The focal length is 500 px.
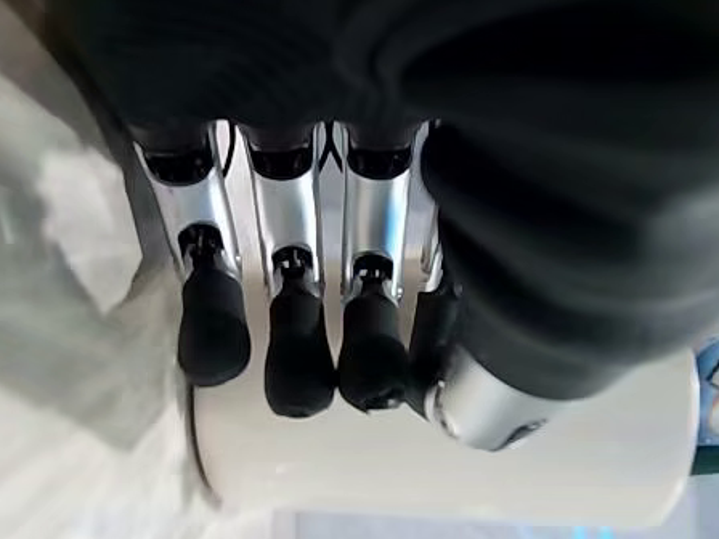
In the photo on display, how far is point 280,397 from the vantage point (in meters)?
0.124

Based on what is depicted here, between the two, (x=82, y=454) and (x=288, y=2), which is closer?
(x=288, y=2)

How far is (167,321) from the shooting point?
15.1cm

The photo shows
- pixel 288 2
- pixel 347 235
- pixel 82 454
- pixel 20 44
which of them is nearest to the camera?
pixel 288 2

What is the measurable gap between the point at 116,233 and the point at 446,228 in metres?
0.087

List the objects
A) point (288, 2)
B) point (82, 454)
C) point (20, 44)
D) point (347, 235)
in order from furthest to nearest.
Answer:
point (347, 235), point (82, 454), point (20, 44), point (288, 2)

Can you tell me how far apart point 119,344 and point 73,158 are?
47 millimetres

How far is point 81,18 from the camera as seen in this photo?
7.0cm

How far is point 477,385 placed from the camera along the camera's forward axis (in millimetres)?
98

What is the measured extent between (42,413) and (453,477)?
117mm

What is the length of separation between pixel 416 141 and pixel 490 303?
64mm

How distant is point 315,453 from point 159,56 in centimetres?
12.8

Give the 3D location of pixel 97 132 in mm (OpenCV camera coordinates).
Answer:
(-60, -31, 116)

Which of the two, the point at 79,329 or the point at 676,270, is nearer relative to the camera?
the point at 676,270

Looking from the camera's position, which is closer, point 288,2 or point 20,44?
point 288,2

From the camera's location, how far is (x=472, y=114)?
0.059 m

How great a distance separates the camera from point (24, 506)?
3.89 inches

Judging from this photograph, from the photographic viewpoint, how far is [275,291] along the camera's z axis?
0.484 ft

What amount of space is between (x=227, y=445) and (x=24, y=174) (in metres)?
0.109

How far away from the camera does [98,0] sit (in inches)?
2.61

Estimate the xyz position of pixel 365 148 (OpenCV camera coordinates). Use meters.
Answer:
(0.001, -0.028, 0.120)

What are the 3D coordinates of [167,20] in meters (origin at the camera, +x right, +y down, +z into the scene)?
(-0.024, -0.031, 0.066)

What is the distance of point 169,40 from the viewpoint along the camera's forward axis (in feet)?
0.226
